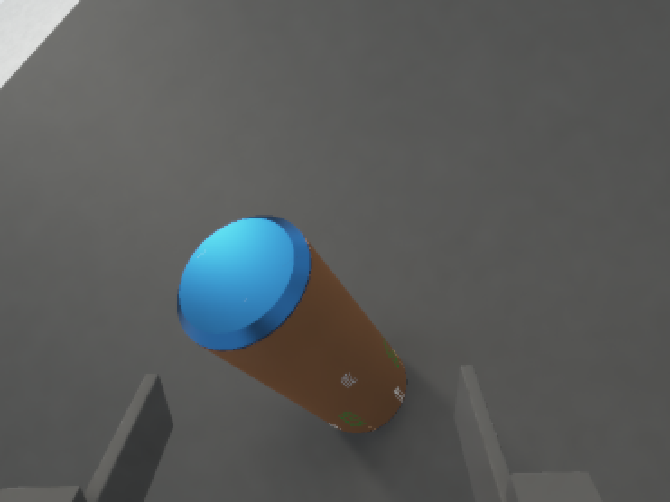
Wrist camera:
closer to camera (the spot at pixel x=228, y=338 vs the spot at pixel x=502, y=271) = the spot at pixel x=228, y=338
closer: the can at pixel x=289, y=324 or the spot at pixel x=85, y=232 = the can at pixel x=289, y=324
the spot at pixel x=582, y=454 or the spot at pixel x=609, y=253 farther away = the spot at pixel x=609, y=253
the spot at pixel x=492, y=11 distance to camera = 39.9 centimetres
camera range to the spot at pixel x=322, y=181 = 37.2 centimetres
3D dist the spot at pixel x=492, y=11 to the can at pixel x=289, y=324 = 34.7 centimetres
